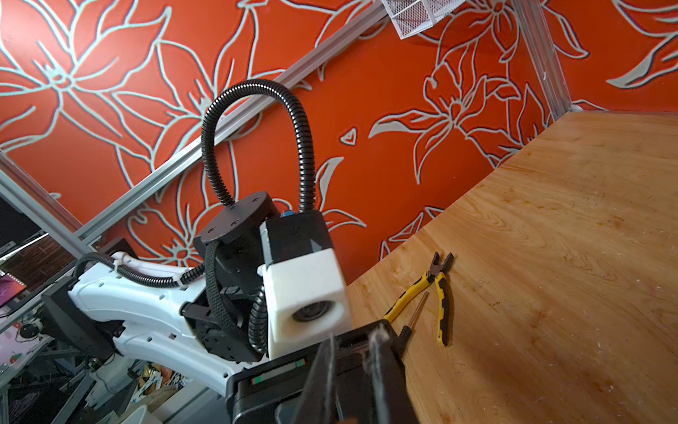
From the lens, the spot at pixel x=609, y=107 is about 59.5 centimetres away.
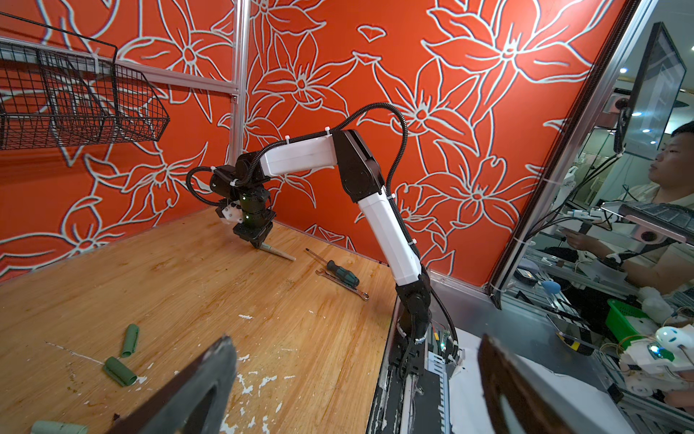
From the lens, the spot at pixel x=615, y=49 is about 54.7 centimetres away.
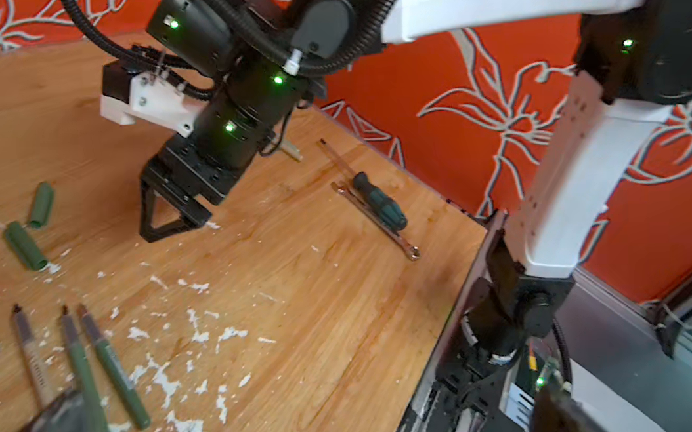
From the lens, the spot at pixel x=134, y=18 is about 78.8 centimetres away.
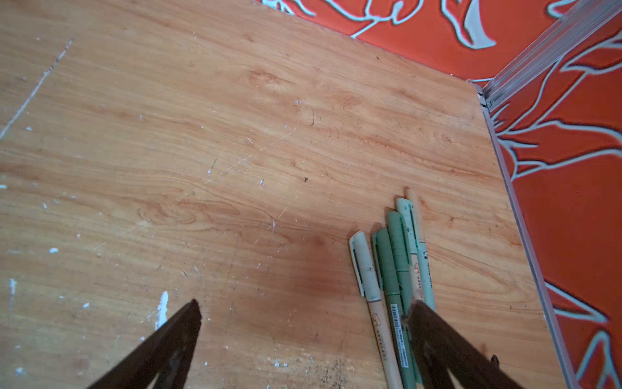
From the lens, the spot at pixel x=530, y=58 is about 37.7 centimetres away.
